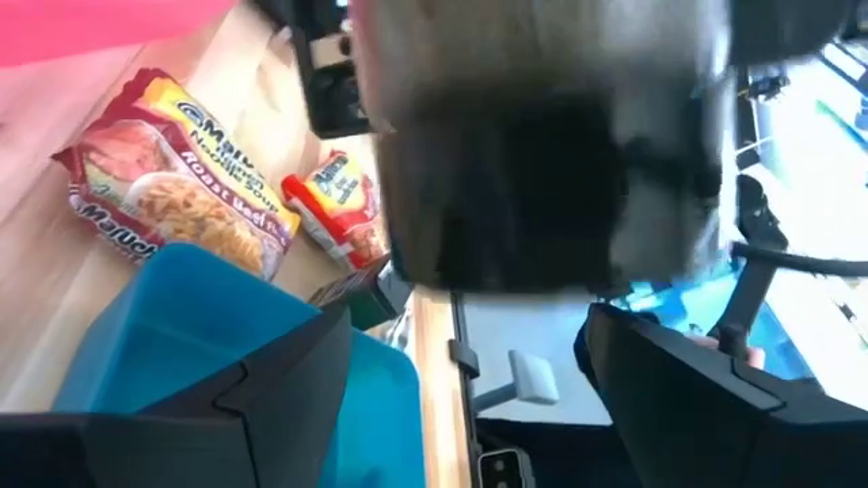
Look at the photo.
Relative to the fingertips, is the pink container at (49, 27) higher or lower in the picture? Higher.
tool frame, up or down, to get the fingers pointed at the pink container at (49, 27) Up.
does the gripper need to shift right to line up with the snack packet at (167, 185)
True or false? False.
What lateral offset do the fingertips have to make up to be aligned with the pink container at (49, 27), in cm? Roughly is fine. Left 20 cm.
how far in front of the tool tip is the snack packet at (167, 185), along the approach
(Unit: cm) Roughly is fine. 12 cm.
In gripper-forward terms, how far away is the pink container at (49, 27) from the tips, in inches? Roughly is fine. 6 in.
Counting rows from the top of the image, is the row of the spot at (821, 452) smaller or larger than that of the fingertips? Larger.
